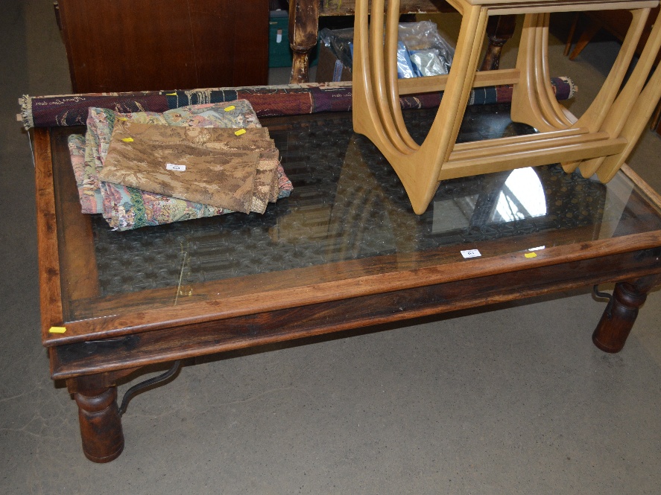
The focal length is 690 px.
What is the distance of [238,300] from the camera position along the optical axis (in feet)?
4.19

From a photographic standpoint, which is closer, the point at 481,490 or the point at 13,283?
the point at 481,490

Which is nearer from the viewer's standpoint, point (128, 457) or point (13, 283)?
point (128, 457)

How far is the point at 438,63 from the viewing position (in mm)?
2392

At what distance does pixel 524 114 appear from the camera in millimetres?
1904

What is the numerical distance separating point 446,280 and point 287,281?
32 centimetres

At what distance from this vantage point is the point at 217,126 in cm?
167

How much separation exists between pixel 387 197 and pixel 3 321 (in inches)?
40.2

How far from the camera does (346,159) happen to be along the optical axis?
172cm

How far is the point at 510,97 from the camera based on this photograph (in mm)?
1984

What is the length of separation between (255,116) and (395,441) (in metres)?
0.85

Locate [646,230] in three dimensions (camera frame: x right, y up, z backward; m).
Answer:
(0.73, 0.04, -1.59)

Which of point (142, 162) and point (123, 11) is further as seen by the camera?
point (123, 11)

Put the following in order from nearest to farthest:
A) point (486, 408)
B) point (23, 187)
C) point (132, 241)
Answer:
point (132, 241)
point (486, 408)
point (23, 187)

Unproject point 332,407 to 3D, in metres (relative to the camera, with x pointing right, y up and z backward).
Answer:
(0.01, -0.38, -1.66)

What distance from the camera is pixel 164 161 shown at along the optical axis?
152cm

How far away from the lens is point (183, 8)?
2024mm

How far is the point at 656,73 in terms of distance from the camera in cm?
154

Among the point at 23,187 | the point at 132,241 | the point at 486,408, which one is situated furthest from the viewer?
the point at 23,187

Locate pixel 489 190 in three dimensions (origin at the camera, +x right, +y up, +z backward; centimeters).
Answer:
(39, 14, -170)

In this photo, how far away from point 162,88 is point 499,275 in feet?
4.14

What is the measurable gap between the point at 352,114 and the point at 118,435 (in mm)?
1002

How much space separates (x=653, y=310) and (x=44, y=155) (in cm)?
171
